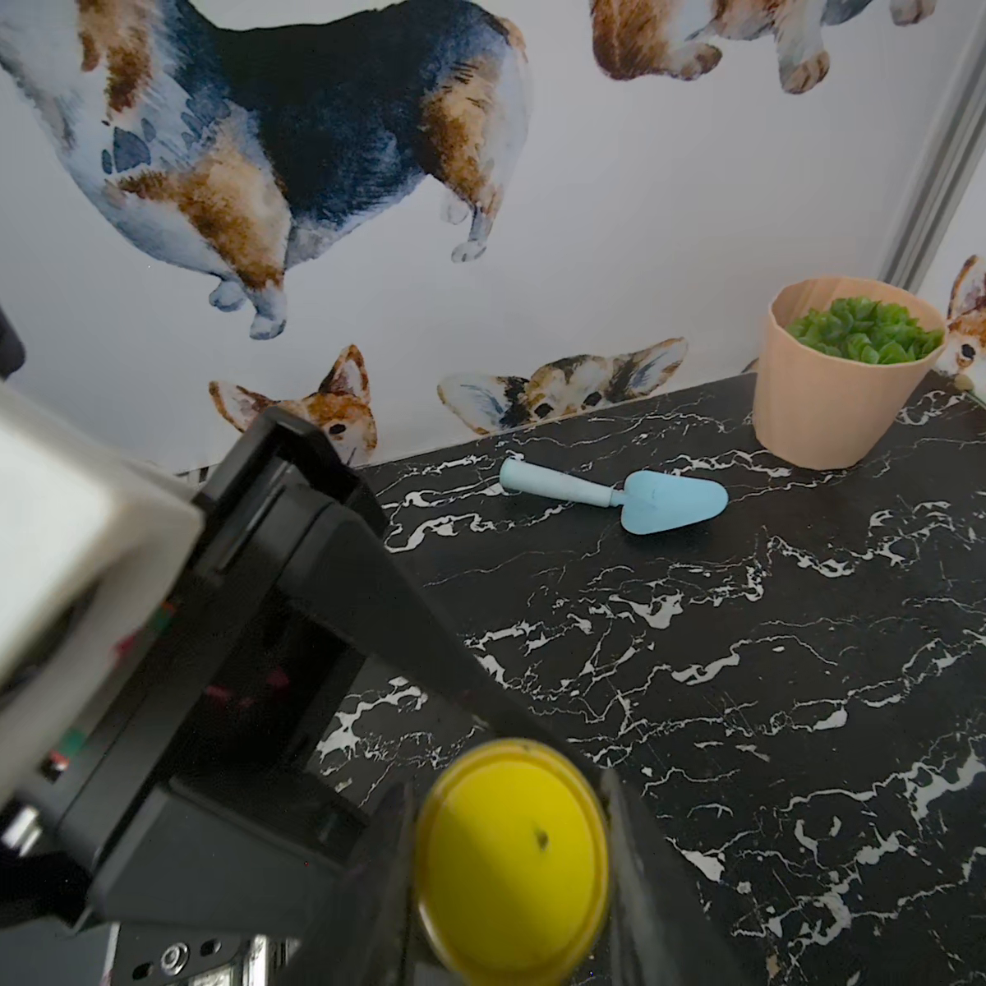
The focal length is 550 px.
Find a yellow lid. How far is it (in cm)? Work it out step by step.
Position in the image: (510, 833)
Endpoints: (415, 862), (607, 862)
Apparent size = 607 - 415 = 192 px
Actual size: about 2.7 cm
Depth = focal length * actual size / apparent size = 550 * 2.7 / 192 = 7.7 cm
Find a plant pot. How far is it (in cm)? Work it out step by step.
Position in the image: (828, 402)
Endpoints: (765, 318), (898, 411)
Apparent size = sqrt((898 - 765)^2 + (411 - 318)^2) = 162 px
Actual size: about 12.5 cm
Depth = focal length * actual size / apparent size = 550 * 12.5 / 162 = 42.4 cm
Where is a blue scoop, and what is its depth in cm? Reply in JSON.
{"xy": [664, 501], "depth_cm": 47.8}
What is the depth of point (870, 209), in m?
0.567
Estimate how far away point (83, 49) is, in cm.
34.5
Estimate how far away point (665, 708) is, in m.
0.377
